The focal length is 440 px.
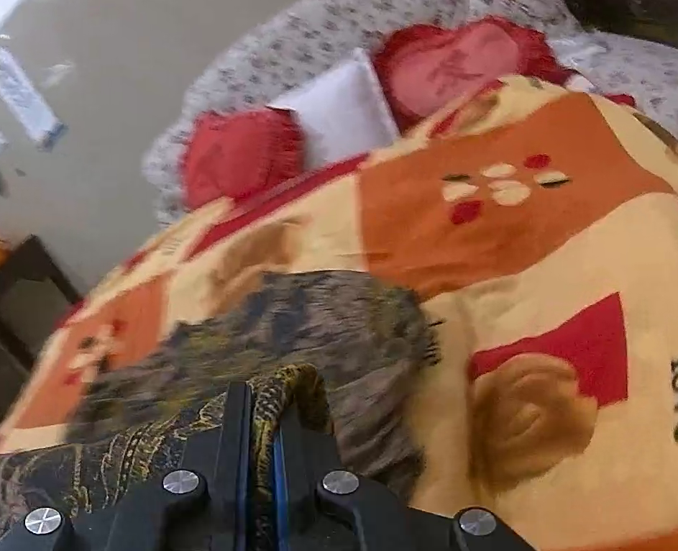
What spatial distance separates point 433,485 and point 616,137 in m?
0.437

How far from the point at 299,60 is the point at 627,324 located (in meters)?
1.051

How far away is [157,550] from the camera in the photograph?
5.7 cm

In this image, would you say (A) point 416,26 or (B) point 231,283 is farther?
(A) point 416,26

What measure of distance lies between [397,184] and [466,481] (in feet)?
1.141

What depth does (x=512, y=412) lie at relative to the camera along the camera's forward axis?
286 mm

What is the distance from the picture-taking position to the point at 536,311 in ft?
1.103

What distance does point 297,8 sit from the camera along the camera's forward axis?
105.3cm

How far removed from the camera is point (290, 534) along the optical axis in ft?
0.228

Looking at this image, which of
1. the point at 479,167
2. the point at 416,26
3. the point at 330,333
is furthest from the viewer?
the point at 416,26

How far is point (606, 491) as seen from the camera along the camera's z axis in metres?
0.199

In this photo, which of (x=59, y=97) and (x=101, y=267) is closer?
(x=59, y=97)

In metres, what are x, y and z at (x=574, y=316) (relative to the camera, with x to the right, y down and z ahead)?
(0.180, 0.029, 0.299)

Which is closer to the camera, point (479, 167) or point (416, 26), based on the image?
point (479, 167)

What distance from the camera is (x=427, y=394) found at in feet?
1.024

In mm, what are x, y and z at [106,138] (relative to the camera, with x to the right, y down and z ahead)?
(-916, -563, 1540)

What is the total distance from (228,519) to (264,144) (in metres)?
0.962

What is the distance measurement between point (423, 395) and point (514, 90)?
47.1cm

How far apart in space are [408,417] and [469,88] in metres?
0.775

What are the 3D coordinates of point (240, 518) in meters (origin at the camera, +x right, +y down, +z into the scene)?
(-0.017, 0.046, 0.072)

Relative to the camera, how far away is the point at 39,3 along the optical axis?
1.218 meters

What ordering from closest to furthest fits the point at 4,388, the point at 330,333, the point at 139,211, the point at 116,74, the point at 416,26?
the point at 330,333 → the point at 416,26 → the point at 116,74 → the point at 139,211 → the point at 4,388

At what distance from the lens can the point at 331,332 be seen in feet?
1.257
